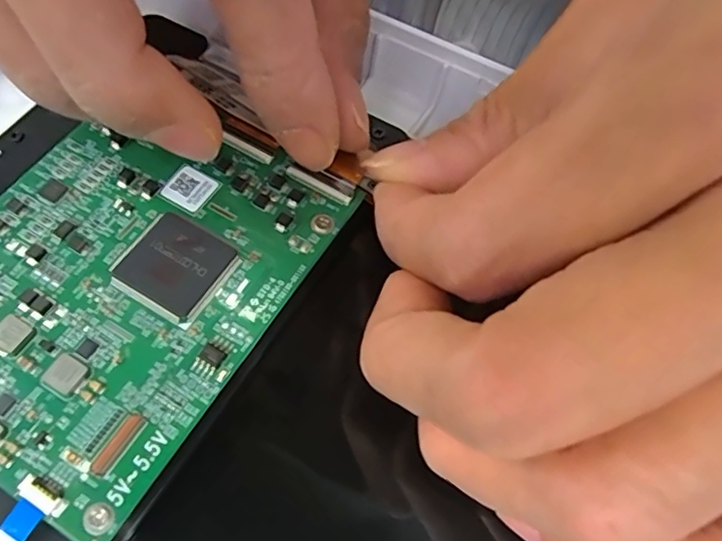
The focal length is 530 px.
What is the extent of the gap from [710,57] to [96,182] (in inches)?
4.49

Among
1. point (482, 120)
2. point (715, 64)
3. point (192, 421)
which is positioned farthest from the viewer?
point (482, 120)

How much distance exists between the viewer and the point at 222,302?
110 millimetres

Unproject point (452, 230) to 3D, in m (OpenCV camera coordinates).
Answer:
(0.014, -0.006, 0.089)

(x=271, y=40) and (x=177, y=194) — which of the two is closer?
(x=271, y=40)

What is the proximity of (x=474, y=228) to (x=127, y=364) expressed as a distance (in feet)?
0.23

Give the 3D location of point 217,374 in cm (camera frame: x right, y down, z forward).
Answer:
(-2.9, 2.1, 10.2)

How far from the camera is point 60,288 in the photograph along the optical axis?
0.11 metres

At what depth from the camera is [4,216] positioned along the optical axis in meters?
0.11

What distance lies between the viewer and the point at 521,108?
115 millimetres

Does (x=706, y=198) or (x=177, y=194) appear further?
(x=177, y=194)

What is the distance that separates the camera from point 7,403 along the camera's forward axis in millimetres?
93

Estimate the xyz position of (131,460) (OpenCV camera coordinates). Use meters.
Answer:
(-0.043, 0.035, 0.091)

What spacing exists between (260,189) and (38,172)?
0.05 metres

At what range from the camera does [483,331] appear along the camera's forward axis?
0.07 meters

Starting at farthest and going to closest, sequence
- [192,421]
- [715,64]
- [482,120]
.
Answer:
[482,120]
[192,421]
[715,64]

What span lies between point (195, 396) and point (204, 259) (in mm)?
31

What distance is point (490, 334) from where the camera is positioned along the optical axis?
70 mm

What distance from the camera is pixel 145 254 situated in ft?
0.37

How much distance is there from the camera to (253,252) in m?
0.12

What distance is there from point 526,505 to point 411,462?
0.04 m

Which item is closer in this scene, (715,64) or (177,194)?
(715,64)
